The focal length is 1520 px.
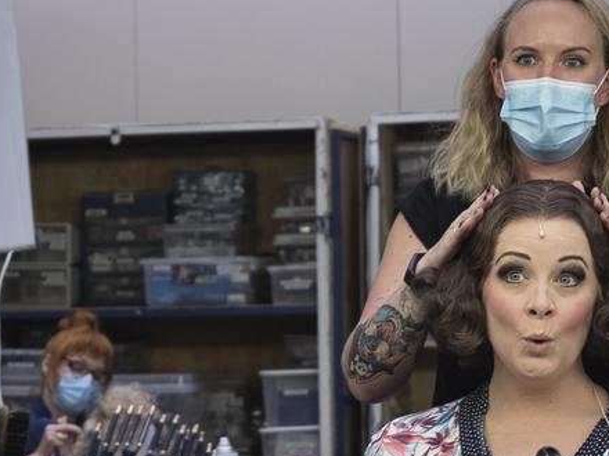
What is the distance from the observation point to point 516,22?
6.25 ft

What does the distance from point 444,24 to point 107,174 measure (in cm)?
135

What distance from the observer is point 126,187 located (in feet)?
18.3

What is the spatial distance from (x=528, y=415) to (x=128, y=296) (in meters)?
3.72

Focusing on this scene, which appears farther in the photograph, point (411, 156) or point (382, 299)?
point (411, 156)

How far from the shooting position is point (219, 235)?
17.1ft

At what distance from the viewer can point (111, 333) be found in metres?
5.49

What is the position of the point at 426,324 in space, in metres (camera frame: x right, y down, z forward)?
(0.14, 0.11, 1.75)

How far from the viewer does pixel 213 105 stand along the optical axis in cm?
564

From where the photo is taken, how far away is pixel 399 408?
512 centimetres

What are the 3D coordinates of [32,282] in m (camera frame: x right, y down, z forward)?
(-0.95, 0.19, 5.35)

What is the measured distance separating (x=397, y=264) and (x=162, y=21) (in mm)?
3873

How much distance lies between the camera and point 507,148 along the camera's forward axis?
2.01 meters

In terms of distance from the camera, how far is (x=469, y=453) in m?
1.60

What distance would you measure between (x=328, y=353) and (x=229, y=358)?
27.9 inches

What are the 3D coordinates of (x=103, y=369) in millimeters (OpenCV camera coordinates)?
(-587, 414, 4443)

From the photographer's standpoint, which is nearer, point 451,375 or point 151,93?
point 451,375

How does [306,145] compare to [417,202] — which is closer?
[417,202]

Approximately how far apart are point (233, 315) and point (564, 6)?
3294 millimetres

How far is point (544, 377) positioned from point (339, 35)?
403 cm

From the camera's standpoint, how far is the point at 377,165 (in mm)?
4867
